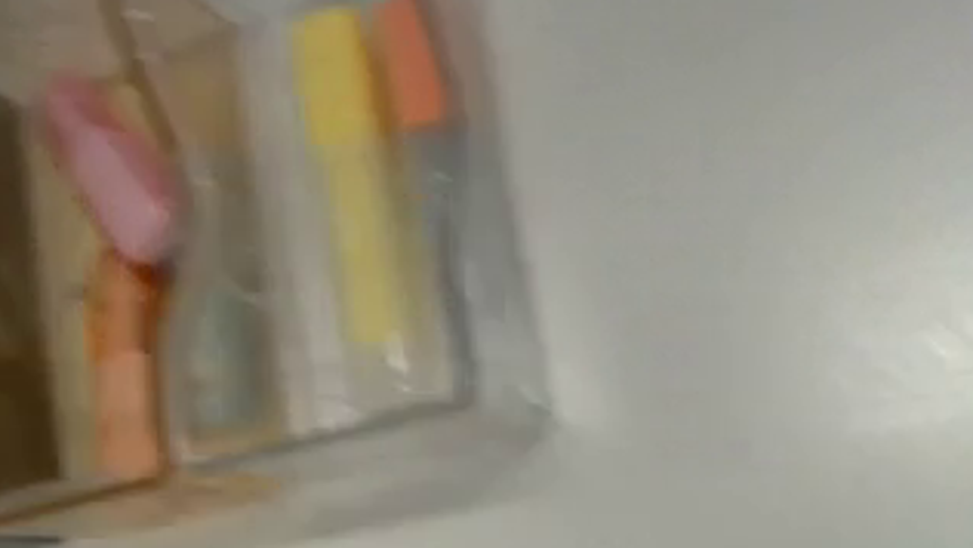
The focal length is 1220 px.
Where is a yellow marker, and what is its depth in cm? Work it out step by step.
Location: (327, 41)
Edges: (321, 10), (392, 360)
Apparent size = sqrt((392 - 321)^2 + (360 - 10)^2) = 357 px
True size ≈ 10.4 cm
Depth = focal length * true size / apparent size = 1220 * 10.4 / 357 = 35.5 cm
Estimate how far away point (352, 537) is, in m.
0.346
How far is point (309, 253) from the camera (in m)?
0.356
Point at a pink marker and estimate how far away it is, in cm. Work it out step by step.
Location: (130, 192)
Edges: (79, 186), (150, 143)
Apparent size = sqrt((150 - 79)^2 + (186 - 143)^2) = 83 px
True size ≈ 2.5 cm
Depth = focal length * true size / apparent size = 1220 * 2.5 / 83 = 36.7 cm
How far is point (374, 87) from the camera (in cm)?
34.3
